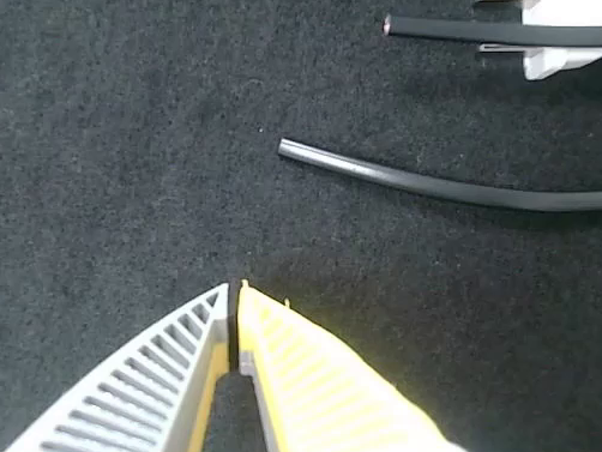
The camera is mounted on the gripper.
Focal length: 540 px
The depth of the surface at [451, 245] is 143 mm.
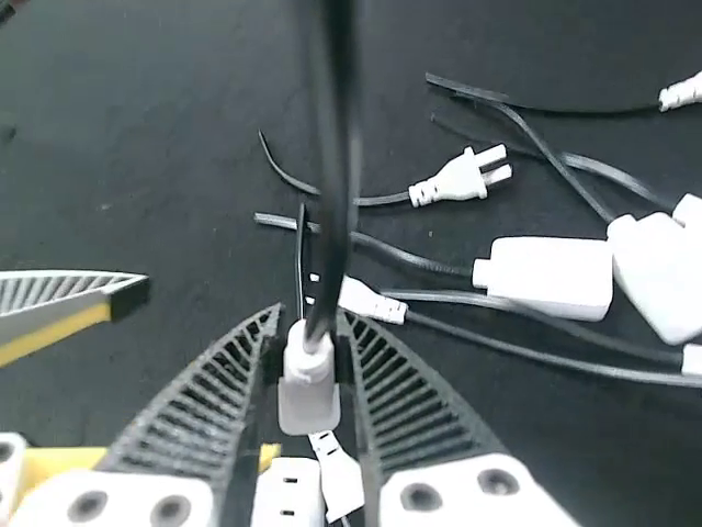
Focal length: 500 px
The depth of the white plug near [308, 384] is 125 mm.
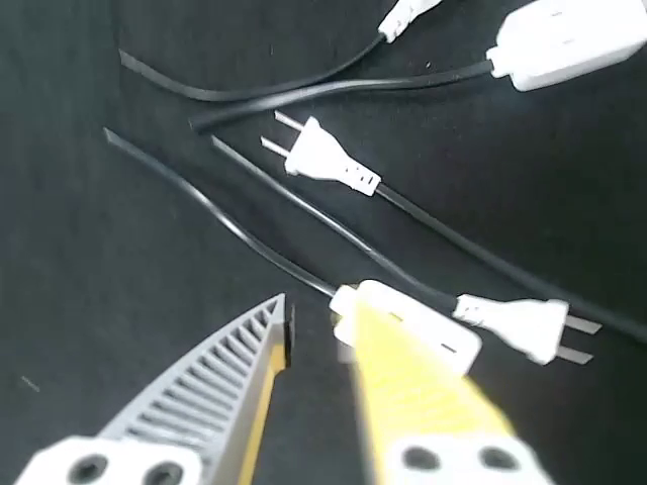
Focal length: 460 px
The depth of the surface at [271, 170] is 210 mm.
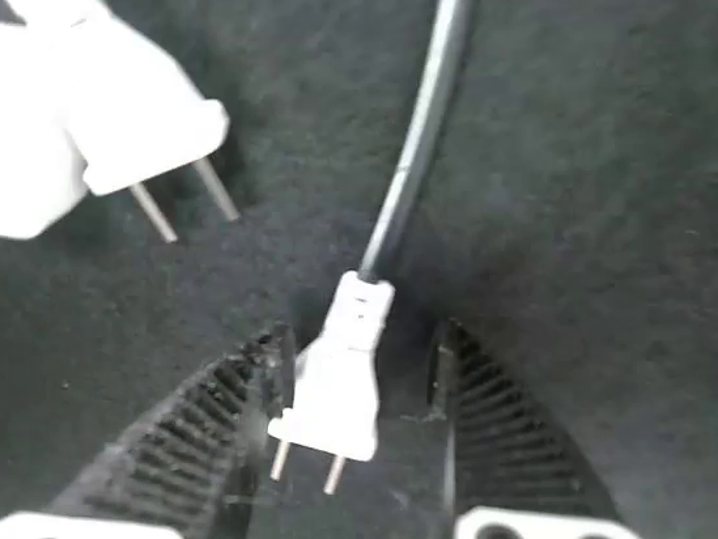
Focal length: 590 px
The depth of the surface at [586, 151] is 110 mm.
